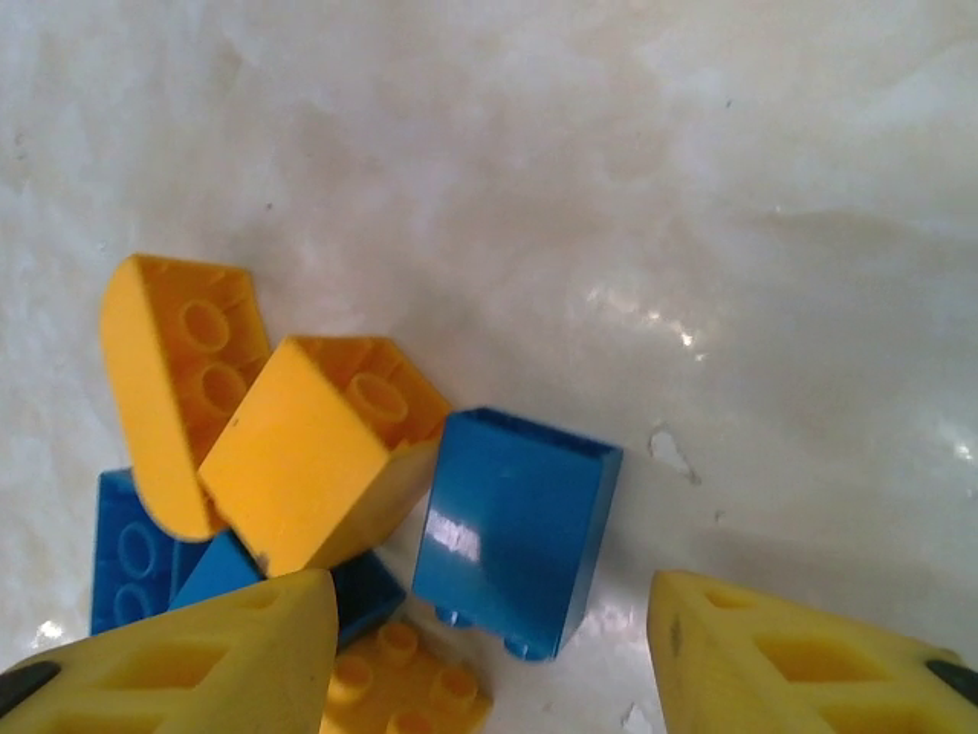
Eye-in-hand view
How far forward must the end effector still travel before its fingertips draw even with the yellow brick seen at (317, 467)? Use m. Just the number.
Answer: 0.022
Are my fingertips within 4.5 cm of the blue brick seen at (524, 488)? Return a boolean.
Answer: true
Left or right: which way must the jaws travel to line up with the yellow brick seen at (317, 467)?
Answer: left
